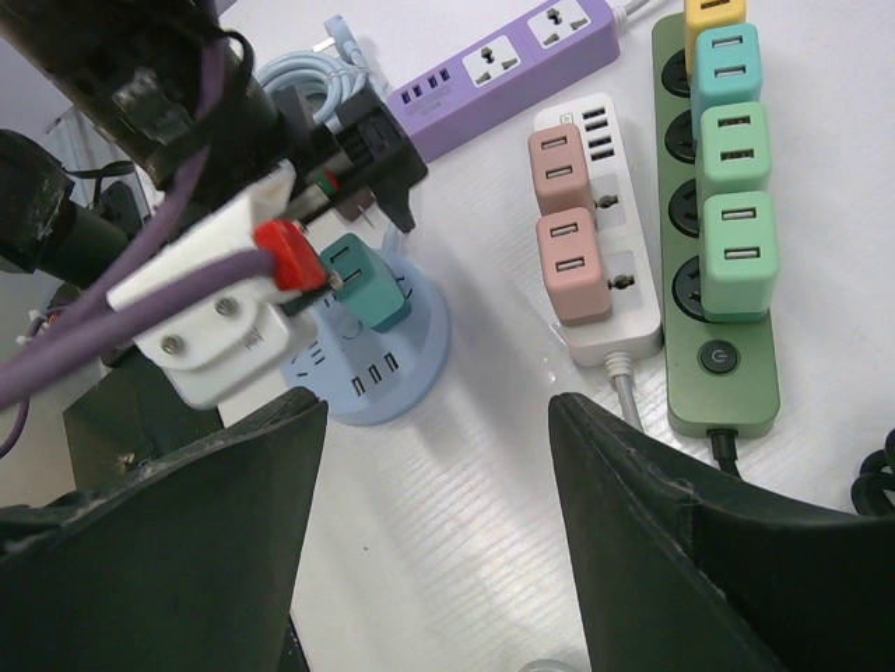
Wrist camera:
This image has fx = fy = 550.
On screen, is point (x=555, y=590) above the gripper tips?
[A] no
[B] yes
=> A
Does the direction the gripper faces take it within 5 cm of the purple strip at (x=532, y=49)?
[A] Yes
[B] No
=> B
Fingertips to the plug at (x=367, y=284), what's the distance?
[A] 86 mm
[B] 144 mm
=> B
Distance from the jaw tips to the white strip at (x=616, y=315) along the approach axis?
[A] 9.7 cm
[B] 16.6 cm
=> A
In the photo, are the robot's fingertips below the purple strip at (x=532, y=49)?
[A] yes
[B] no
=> A
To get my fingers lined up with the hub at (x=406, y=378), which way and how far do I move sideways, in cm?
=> 1.9 cm to the left
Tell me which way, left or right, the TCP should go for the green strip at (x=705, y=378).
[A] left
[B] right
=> B
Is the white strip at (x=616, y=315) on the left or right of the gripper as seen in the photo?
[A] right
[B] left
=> A
